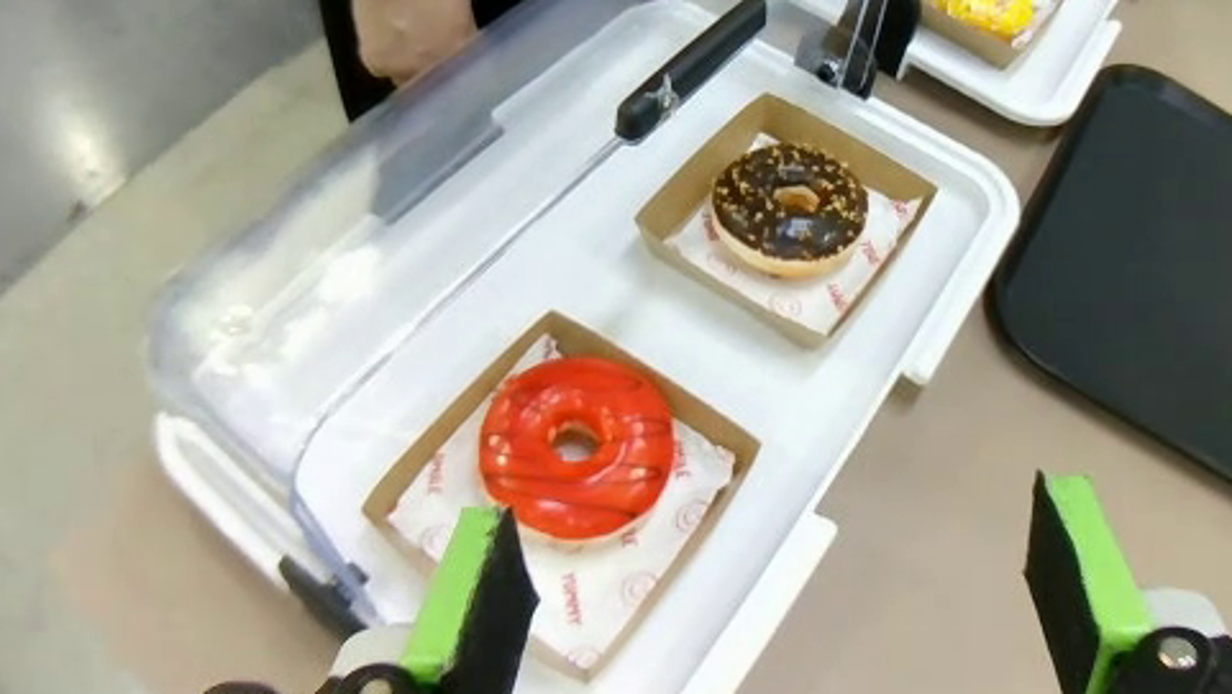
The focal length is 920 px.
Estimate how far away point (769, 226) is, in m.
0.528
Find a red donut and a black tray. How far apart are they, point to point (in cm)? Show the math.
Red donut: at (598, 400), depth ≈ 43.2 cm
Black tray: at (1176, 272), depth ≈ 58.7 cm
Difference in the image plane ≈ 37.1 cm
Depth difference = 58.7 − 43.2 = 15.5 cm
Distance = √(difference in the image plane² + depth difference²) = √(37.1² + 15.5²) = 40.2 cm
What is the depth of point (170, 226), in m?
1.435
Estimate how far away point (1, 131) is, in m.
1.524
